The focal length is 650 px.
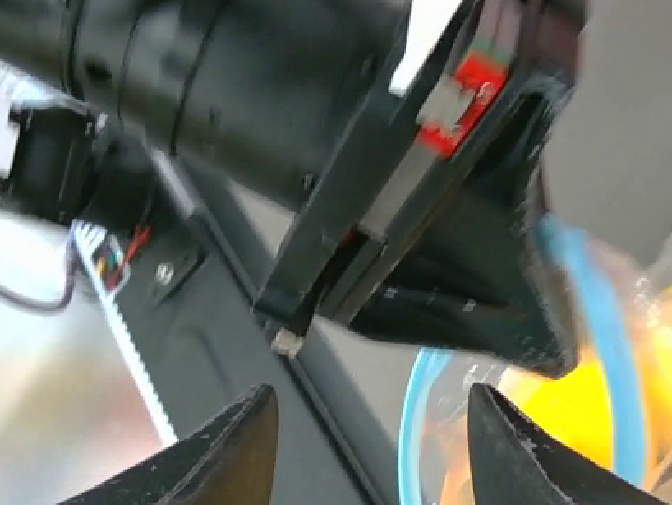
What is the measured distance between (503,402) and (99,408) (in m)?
0.523

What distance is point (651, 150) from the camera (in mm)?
366

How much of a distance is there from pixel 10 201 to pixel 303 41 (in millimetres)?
404

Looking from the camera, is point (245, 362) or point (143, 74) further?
point (245, 362)

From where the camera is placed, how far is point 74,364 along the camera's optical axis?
1.986 feet

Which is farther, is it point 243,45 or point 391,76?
point 243,45

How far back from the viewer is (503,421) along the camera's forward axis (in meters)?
0.111

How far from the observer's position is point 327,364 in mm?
459

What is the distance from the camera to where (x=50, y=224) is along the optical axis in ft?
1.676

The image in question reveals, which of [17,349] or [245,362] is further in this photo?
[17,349]

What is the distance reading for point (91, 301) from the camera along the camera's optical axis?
61.1 cm

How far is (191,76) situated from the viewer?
0.139 m

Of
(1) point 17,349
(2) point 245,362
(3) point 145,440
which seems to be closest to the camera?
(2) point 245,362

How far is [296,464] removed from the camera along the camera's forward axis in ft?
1.474

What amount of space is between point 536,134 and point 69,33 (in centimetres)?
9.7

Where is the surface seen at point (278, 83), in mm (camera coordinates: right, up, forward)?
(-12, 35, 137)

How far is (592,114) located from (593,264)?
0.820ft

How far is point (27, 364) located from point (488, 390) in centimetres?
61.7

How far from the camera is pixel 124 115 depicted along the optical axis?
5.96 inches

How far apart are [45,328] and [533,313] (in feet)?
1.877

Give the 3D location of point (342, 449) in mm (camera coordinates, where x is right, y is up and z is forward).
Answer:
(5, -137, 440)

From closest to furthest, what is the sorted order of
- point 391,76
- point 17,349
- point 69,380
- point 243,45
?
point 391,76 < point 243,45 < point 69,380 < point 17,349

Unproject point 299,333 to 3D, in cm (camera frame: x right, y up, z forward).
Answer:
(-0.9, -2.1, 16.6)
